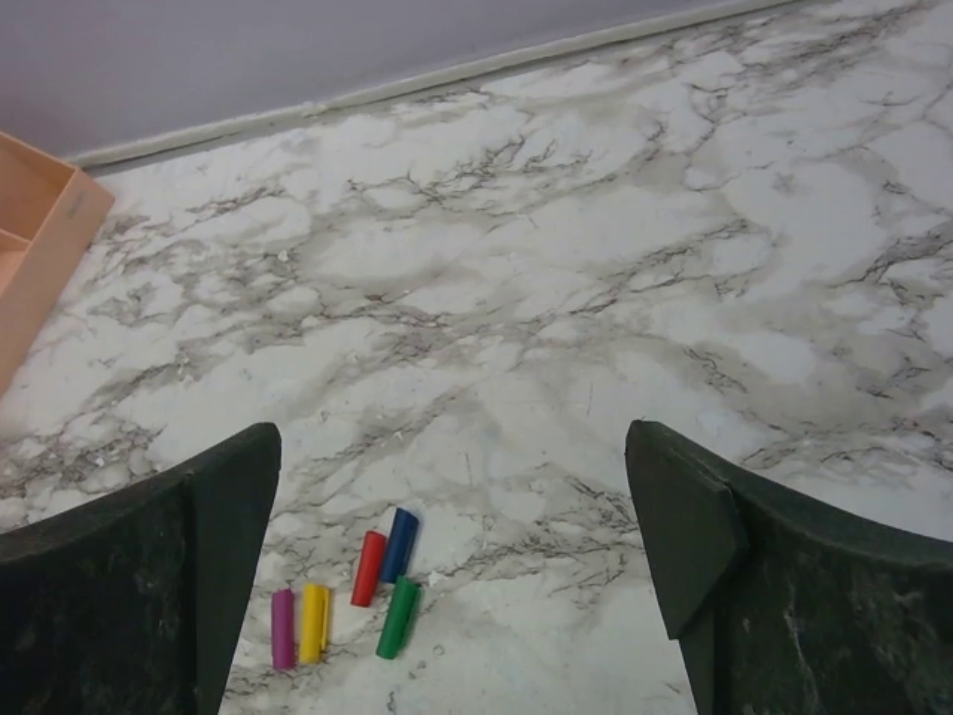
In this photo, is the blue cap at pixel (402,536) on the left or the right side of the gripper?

Left.

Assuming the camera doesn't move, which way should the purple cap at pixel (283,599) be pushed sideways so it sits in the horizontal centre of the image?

Right.

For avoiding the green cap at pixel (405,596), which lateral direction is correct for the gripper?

Right.

